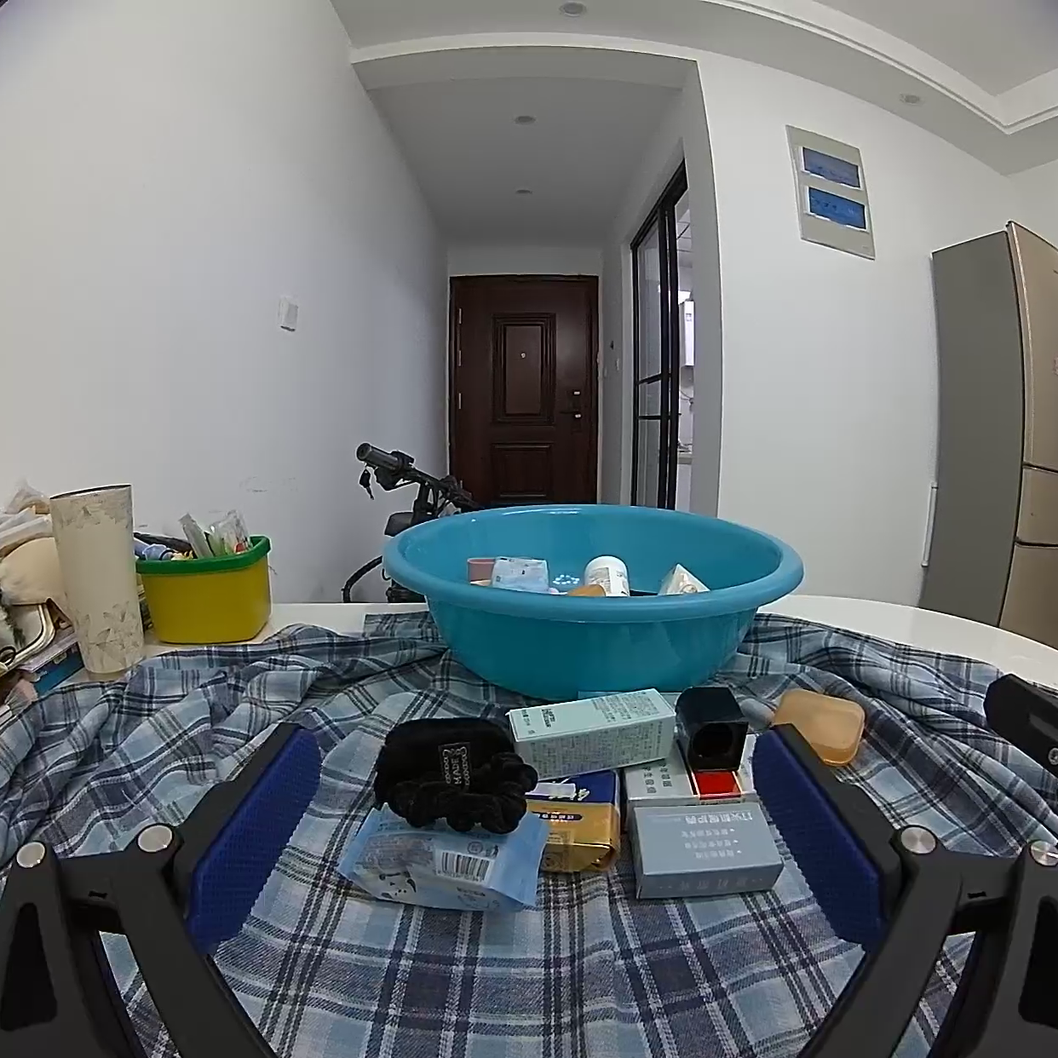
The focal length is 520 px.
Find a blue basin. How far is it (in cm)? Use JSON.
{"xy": [594, 631], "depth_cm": 30.4}
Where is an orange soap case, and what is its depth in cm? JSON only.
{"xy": [819, 725], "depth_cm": 28.0}
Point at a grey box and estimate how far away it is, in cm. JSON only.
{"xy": [704, 844], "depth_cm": 19.8}
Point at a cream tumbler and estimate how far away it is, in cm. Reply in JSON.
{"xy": [97, 580], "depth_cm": 31.5}
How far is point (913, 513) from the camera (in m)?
1.588
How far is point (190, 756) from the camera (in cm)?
23.5
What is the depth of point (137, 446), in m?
0.661
